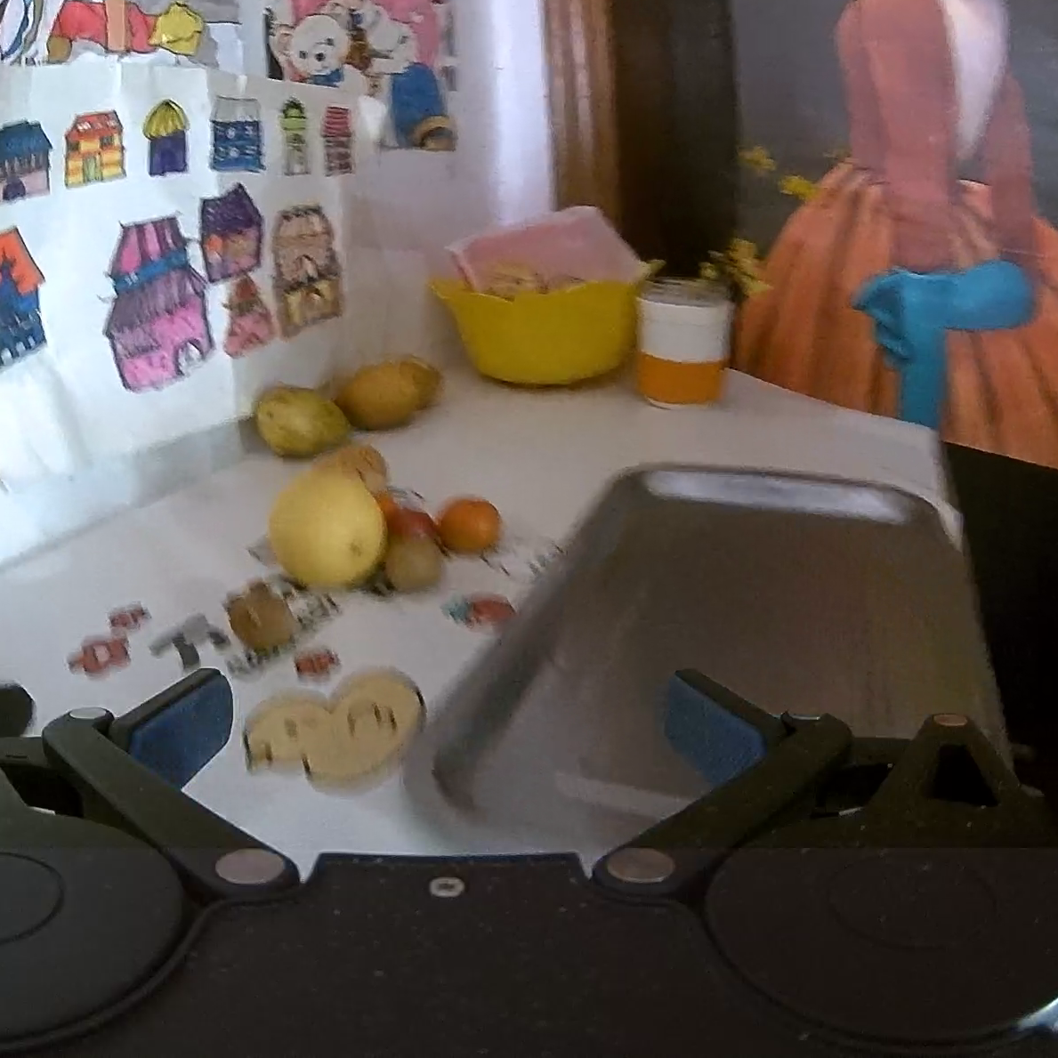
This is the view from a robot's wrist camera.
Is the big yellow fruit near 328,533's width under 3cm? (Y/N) N
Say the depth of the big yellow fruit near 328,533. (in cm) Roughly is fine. 30cm
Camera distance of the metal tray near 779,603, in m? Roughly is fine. 0.28m
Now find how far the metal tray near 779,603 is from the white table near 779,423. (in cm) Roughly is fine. 29cm
